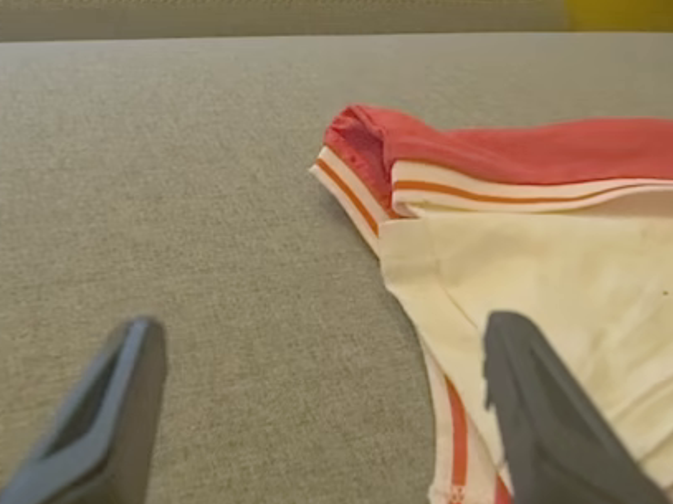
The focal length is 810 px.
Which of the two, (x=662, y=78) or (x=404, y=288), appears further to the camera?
(x=662, y=78)

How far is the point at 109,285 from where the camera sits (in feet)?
0.79

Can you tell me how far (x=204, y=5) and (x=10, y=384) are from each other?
0.44 meters

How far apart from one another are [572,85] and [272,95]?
0.524 feet

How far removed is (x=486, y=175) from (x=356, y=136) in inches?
1.88

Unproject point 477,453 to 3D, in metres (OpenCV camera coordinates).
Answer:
(0.035, 0.051, 0.203)

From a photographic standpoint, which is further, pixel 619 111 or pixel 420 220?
pixel 619 111

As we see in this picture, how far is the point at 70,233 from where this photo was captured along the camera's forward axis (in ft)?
0.84

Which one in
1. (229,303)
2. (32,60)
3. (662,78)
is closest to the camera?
(229,303)

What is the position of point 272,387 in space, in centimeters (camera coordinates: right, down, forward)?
(-1.7, 3.7, 21.8)

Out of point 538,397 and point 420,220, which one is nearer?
point 538,397

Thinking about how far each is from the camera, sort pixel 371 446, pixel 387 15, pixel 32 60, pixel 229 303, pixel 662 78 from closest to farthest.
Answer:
pixel 371 446
pixel 229 303
pixel 32 60
pixel 662 78
pixel 387 15

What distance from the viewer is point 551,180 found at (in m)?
0.28

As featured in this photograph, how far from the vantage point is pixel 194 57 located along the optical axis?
39.1 cm

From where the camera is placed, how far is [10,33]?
0.55 m

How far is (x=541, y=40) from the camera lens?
49.4cm

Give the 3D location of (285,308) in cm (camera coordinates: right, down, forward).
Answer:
(-1.5, 1.7, 24.3)

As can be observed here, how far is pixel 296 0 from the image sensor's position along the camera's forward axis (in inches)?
24.15

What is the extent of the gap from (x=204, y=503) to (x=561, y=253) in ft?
0.45

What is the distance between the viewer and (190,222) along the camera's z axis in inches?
10.68

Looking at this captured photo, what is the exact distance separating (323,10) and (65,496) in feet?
1.92

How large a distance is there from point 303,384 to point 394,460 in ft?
0.11

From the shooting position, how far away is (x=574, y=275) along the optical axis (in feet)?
0.83
